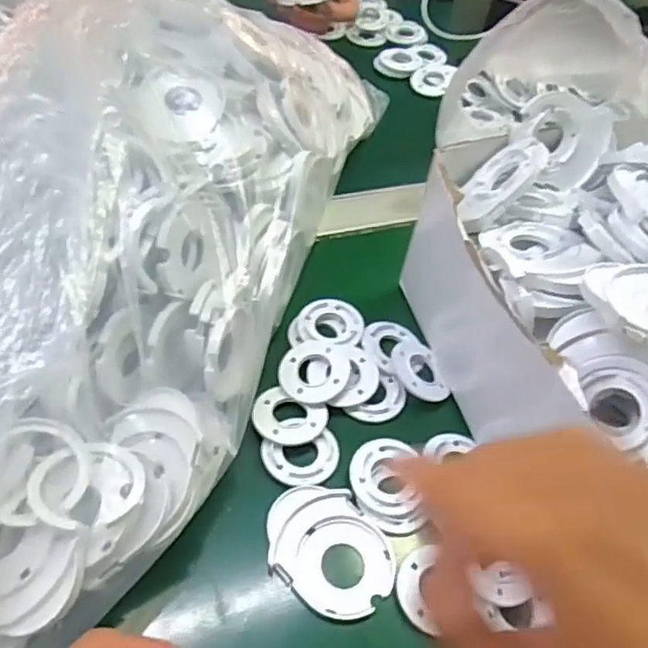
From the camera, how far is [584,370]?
0.934ft

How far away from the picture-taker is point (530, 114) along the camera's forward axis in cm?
35.9

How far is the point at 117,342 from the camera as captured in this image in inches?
12.16

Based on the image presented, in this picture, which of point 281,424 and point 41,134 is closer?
point 41,134

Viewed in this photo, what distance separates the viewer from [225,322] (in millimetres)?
320

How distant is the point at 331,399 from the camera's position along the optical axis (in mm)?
375

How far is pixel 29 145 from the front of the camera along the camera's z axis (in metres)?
0.299

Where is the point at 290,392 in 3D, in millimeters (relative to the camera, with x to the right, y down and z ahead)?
(-20, 42, 375)

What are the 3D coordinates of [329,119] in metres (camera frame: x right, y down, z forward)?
(0.004, -0.155, 0.468)

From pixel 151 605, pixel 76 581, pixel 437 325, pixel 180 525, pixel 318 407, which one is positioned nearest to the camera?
pixel 76 581

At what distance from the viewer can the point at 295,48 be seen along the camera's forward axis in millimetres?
474

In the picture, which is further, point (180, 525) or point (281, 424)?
point (281, 424)

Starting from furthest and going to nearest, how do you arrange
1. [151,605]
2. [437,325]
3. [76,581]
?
[437,325] > [151,605] > [76,581]

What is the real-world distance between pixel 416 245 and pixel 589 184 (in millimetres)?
112

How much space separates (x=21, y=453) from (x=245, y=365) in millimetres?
124

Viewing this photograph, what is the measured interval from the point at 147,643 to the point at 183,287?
0.170m

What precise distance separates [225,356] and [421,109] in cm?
36.5

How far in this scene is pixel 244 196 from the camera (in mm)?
360

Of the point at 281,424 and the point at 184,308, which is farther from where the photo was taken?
the point at 281,424

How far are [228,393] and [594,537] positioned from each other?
23.3 centimetres

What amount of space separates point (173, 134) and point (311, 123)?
0.125 meters

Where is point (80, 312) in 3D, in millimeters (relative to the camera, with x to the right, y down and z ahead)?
(-105, -5, 266)

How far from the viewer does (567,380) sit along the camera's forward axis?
0.866ft
